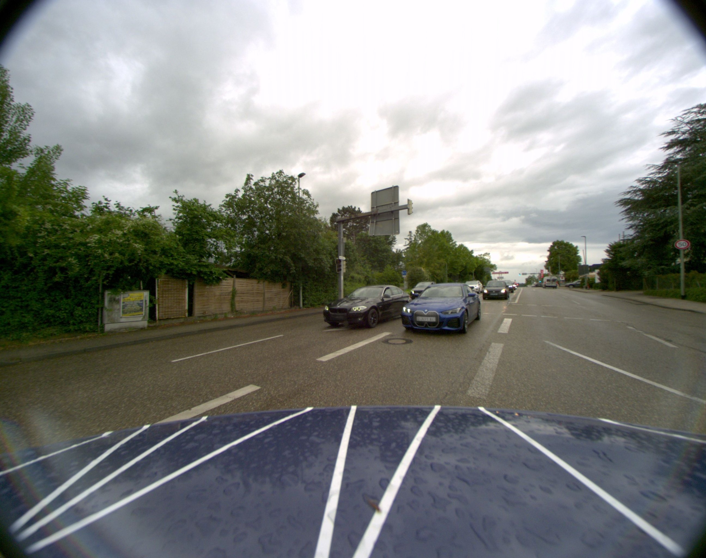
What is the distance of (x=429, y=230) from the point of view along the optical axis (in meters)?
40.7

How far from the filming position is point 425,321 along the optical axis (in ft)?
24.4

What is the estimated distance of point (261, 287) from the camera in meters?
13.9

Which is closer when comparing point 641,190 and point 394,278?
point 641,190

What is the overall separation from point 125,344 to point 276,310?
7596mm

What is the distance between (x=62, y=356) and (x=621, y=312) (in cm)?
2028

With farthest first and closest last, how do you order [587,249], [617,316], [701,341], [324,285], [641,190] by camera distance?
[587,249], [641,190], [324,285], [617,316], [701,341]

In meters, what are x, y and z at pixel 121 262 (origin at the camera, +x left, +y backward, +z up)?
(7.23, -7.69, 0.60)

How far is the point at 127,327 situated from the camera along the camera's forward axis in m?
8.71

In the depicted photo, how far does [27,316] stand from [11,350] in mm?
956

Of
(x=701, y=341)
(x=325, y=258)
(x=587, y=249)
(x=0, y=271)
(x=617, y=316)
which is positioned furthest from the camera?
(x=587, y=249)

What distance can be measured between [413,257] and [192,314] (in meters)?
31.3

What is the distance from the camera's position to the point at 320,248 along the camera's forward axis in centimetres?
1627

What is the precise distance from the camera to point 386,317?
925cm

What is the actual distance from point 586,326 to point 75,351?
610 inches

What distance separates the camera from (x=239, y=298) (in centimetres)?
1282

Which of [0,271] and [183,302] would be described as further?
[183,302]

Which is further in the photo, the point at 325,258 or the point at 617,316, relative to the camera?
the point at 325,258

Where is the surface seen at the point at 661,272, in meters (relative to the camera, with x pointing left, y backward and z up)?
(-25.28, -20.41, 0.77)

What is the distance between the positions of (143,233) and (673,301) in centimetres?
2675

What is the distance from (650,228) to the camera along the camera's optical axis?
752 inches

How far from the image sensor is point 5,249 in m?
6.59

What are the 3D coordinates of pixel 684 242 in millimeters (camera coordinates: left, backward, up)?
(-20387, -15332, 2413)
